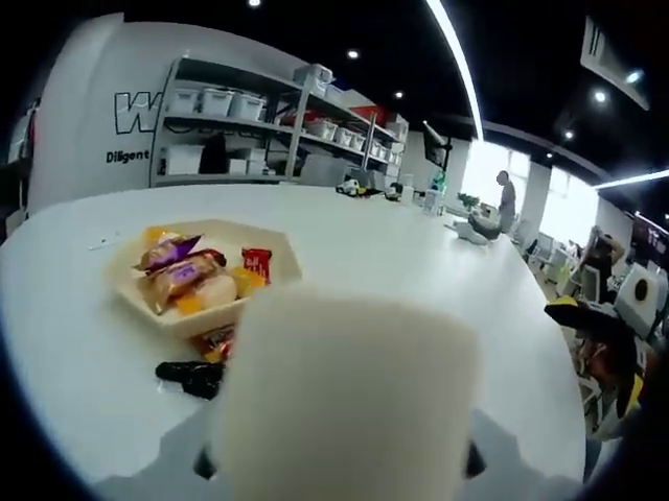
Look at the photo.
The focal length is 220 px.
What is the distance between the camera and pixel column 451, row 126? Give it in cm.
439.5 centimetres
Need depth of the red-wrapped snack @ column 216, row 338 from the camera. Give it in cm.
12.0 centimetres
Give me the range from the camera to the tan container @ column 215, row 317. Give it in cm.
12.2 centimetres
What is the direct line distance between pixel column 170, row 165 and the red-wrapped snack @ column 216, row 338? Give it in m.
2.010 metres
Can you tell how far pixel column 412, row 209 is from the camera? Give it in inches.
45.9 inches
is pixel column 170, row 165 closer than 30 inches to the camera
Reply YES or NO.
NO
